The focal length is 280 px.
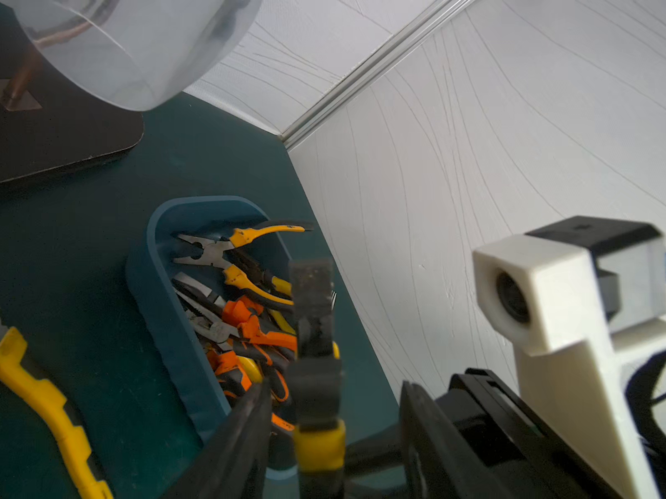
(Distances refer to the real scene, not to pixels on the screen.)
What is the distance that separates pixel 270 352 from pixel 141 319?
117 millimetres

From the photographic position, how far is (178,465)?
0.746 feet

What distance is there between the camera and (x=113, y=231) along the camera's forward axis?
0.260m

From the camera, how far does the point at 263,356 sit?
0.275 meters

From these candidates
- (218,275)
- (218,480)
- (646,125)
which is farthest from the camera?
(646,125)

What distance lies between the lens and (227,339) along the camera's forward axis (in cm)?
26.0

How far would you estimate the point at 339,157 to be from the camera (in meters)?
0.637

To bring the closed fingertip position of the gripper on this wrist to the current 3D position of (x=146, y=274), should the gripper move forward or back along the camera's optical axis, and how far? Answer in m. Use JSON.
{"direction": "forward", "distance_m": 0.123}

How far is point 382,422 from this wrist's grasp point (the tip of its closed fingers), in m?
0.468

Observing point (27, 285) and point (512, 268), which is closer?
point (512, 268)

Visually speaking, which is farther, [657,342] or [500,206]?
[500,206]

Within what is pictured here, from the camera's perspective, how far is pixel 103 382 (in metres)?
0.211

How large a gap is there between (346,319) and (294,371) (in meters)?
0.473

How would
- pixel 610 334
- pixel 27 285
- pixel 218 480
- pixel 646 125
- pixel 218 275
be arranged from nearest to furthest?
1. pixel 218 480
2. pixel 610 334
3. pixel 27 285
4. pixel 218 275
5. pixel 646 125

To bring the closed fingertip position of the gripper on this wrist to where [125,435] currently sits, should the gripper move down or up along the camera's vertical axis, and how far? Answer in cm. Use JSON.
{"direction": "down", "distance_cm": 7.8}

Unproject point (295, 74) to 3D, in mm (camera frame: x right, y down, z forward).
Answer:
(-70, -312, 525)

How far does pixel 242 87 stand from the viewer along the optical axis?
19.64 inches

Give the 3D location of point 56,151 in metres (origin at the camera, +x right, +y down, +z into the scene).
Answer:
(-0.225, -0.075, 0.229)

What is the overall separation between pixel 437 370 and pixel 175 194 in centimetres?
55.0

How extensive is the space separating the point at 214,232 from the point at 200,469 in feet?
0.996

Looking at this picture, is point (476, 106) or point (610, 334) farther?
point (476, 106)

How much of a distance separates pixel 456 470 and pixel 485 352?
0.563 meters

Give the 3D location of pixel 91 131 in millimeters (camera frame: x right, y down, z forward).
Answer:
(-224, -103, 260)

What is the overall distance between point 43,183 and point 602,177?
711 millimetres

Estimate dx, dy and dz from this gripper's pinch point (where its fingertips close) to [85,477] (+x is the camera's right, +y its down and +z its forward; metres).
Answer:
(-0.151, 0.081, 0.078)

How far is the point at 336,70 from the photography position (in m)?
0.563

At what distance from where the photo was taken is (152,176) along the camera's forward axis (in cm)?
32.0
